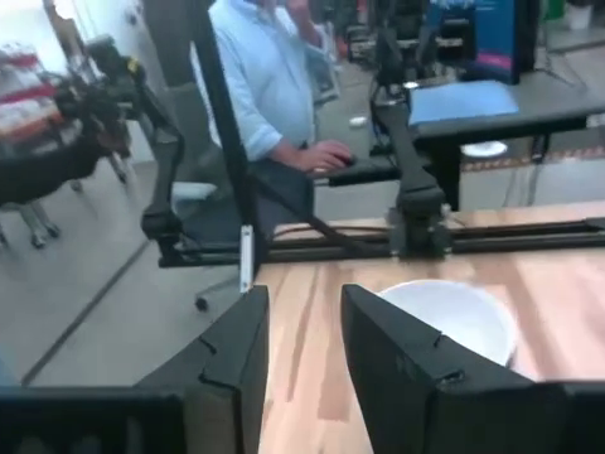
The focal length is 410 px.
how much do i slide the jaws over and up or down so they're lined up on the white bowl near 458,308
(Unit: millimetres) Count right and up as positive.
204, -185

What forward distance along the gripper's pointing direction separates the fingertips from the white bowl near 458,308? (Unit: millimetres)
297

